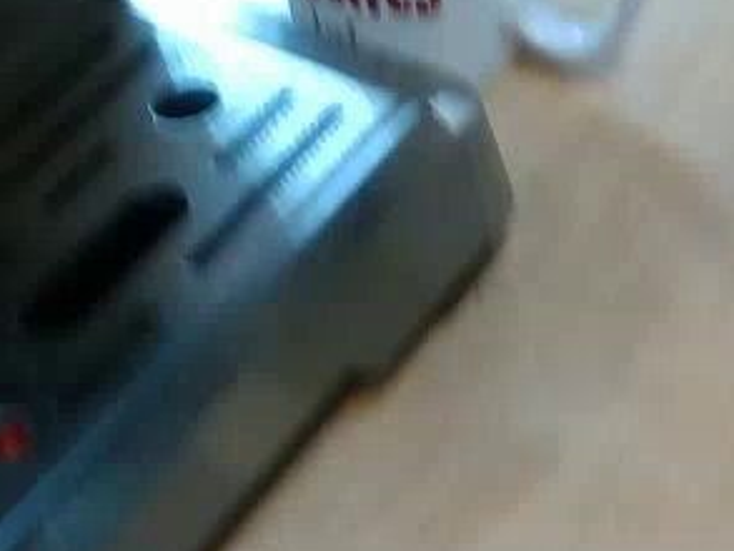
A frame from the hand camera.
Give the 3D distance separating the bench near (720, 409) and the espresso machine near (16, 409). 17.9 centimeters
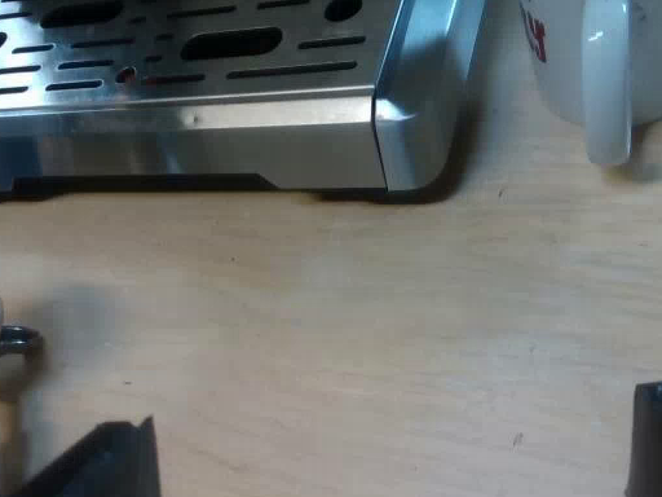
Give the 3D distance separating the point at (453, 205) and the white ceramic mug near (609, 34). 10.6 centimeters
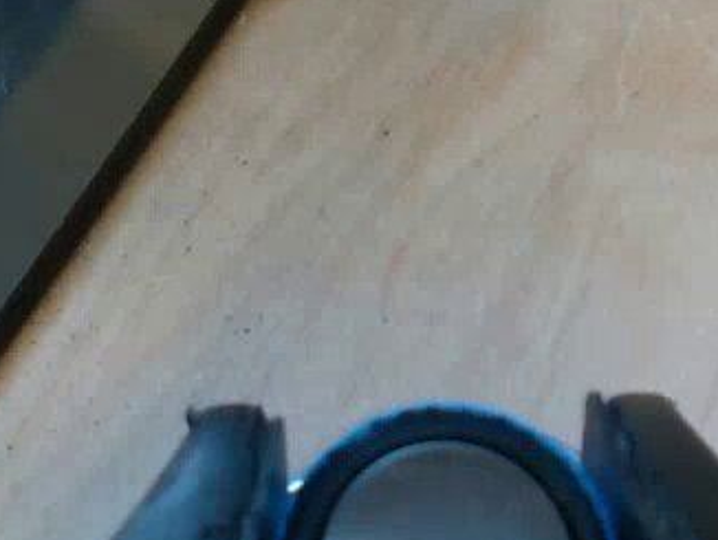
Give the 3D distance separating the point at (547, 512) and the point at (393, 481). 1.2 centimeters
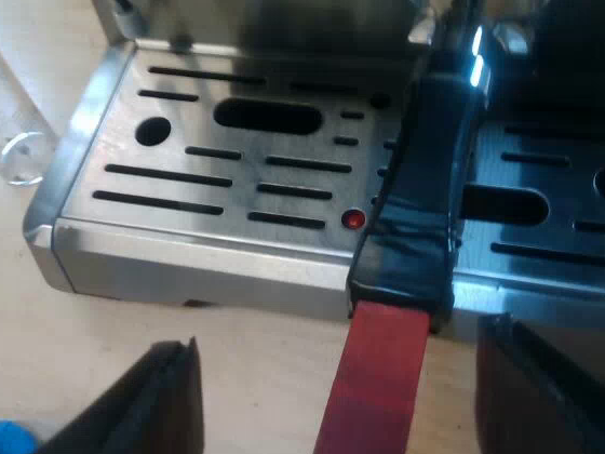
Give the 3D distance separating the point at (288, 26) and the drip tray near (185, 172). 9.0 centimeters
